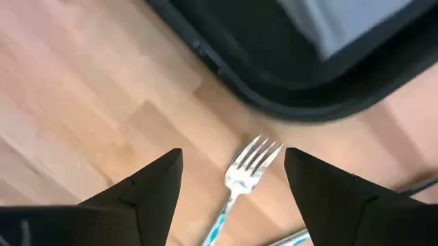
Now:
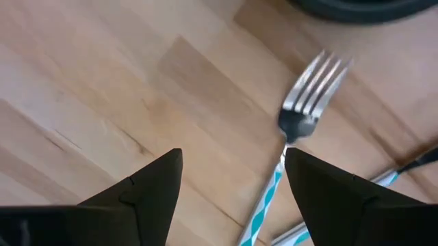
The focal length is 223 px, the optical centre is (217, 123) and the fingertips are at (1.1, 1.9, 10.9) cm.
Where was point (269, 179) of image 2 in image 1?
[215, 221]
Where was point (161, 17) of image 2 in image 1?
[133, 83]
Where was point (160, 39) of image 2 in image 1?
[131, 99]
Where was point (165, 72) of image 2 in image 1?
[134, 126]
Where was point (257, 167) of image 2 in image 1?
[206, 209]
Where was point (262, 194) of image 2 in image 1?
[209, 232]
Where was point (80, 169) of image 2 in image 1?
[52, 190]
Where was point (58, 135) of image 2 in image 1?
[34, 161]
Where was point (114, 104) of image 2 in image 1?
[88, 144]
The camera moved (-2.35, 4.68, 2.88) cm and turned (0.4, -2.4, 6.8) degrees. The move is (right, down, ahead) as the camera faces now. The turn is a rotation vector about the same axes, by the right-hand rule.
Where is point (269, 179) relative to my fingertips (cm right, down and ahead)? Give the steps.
Match in image 1: (215, 221)
Lens distortion: small
Without the rotation = (215, 221) rotated by (-0.4, 2.4, -6.8) degrees = (236, 222)
Disparity in y = 222 − 179 = 43 px
Pixels from centre = 222 − 123 = 99 px
Depth = (focal length × move down − pixels from centre × move ahead) / disparity = (223 × 4.68 − 99 × 2.88) / 43 = (1043.64 − 285.12) / 43 = 758.52 / 43 = 17.6 cm
Right of the camera = (x − centre x) × depth / focal length = (269 − 217) × 17.6 / 223 = 4.1 cm
Down from the camera = (y − centre y) × depth / focal length = (179 − 123) × 17.6 / 223 = 4.4 cm
Offset = (right, down, depth) − fingertips = (4.1, 4.4, 17.6) − (1.1, 1.9, 10.9) = (3.0, 2.5, 6.7) cm
Between the fingers? no
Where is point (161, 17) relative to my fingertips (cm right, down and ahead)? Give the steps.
Match in image 1: (133, 83)
Lens distortion: small
Without the rotation = (133, 83) rotated by (-0.4, 2.4, -6.8) degrees = (140, 95)
Disparity in y = 95 − 17 = 78 px
Pixels from centre = 95 − 123 = -28 px
Depth = (focal length × move down − pixels from centre × move ahead) / disparity = (223 × 4.68 − (-28) × 2.88) / 78 = (1043.64 − (-80.64)) / 78 = 1124.28 / 78 = 14.4 cm
Right of the camera = (x − centre x) × depth / focal length = (161 − 217) × 14.4 / 223 = -3.6 cm
Down from the camera = (y − centre y) × depth / focal length = (17 − 123) × 14.4 / 223 = -6.8 cm
Offset = (right, down, depth) − fingertips = (-3.6, -6.8, 14.4) − (1.1, 1.9, 10.9) = (-4.7, -8.7, 3.5) cm
Between the fingers? no
